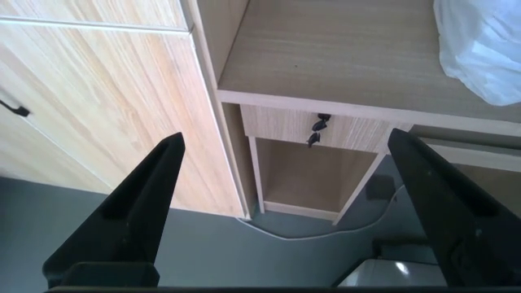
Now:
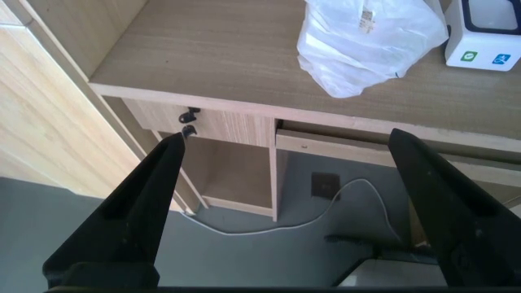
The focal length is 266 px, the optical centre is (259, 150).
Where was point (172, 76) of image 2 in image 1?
[308, 82]
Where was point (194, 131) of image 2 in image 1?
[318, 139]
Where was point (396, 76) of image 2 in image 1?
out of view
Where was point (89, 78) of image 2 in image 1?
[218, 85]
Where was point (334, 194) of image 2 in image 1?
[391, 197]
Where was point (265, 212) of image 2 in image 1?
[328, 216]
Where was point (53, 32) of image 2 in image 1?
[205, 37]
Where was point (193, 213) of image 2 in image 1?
[249, 218]
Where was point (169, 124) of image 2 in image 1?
[282, 130]
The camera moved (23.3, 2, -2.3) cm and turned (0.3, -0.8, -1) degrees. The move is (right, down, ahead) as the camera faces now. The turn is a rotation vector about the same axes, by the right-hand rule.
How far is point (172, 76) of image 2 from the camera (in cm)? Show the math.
Same point in image 1: (308, 82)
Lens distortion: small
Without the rotation = (308, 82) rotated by (-0.3, 0.8, 1) degrees = (313, 84)
Disparity in x = 313 - 172 = 141 px
Pixels from centre = 313 - 259 = 54 px
Depth = (focal length * move right - pixels from centre * move ahead) / disparity = (266 * 23.3 - 54 * (-2.3)) / 141 = (6197.8 - (-124.2)) / 141 = 6322 / 141 = 44.8 cm
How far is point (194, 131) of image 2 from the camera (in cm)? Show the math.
Same point in image 1: (318, 139)
Lens distortion: small
Without the rotation = (318, 139) rotated by (-0.3, 0.8, 1) degrees = (322, 141)
Disparity in x = 322 - 194 = 128 px
Pixels from centre = 322 - 259 = 63 px
Depth = (focal length * move right - pixels from centre * move ahead) / disparity = (266 * 23.3 - 63 * (-2.3)) / 128 = (6197.8 - (-144.9)) / 128 = 6342.7 / 128 = 49.6 cm
